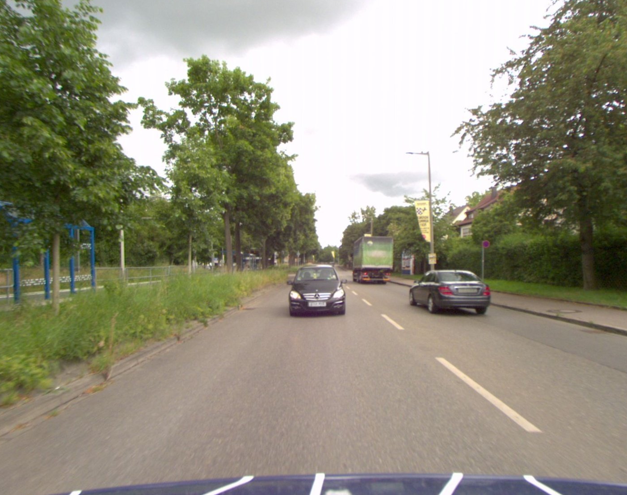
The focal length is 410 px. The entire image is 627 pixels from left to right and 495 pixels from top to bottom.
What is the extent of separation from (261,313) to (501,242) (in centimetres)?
2085

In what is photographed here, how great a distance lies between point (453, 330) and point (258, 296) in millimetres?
12452

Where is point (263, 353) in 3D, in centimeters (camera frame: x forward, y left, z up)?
(782, 96, -207)

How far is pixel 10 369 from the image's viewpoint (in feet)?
16.1

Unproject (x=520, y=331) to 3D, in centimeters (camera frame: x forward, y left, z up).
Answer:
(995, -519, -211)

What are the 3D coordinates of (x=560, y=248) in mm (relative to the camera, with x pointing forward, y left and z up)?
(21169, -12990, -69)

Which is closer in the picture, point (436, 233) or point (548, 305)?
point (548, 305)

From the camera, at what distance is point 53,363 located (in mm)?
5385

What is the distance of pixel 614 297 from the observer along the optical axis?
14.0m

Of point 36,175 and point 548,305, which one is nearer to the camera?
point 36,175

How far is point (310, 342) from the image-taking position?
8.90 metres

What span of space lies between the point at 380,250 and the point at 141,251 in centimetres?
2915

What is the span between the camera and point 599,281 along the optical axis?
18.7 meters

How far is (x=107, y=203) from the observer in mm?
7585

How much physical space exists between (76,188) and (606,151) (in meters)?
14.4

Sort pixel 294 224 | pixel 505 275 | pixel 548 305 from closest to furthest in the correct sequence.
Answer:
pixel 548 305, pixel 505 275, pixel 294 224

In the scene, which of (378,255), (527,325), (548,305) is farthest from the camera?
(378,255)

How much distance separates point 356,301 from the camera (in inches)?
698

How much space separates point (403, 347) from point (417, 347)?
0.94 feet

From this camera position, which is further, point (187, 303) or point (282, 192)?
point (282, 192)

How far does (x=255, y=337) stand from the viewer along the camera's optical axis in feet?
31.6

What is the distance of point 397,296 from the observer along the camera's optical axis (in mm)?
20578

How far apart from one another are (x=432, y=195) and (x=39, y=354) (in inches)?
1597
